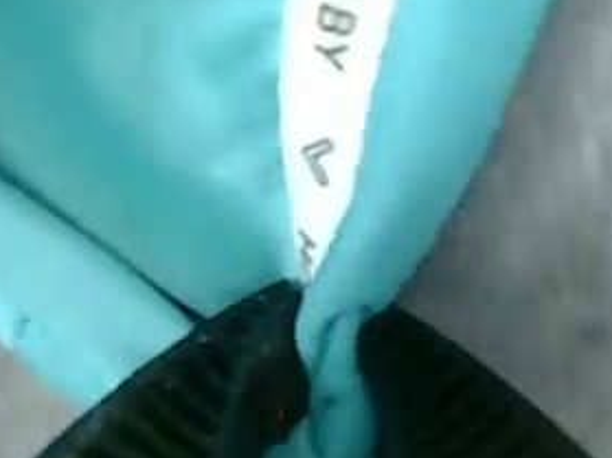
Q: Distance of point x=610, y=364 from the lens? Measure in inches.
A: 5 in
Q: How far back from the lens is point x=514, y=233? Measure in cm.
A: 12 cm
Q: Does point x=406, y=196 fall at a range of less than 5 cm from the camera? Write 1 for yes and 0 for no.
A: 0
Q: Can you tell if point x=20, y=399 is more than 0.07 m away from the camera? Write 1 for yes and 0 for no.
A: 1
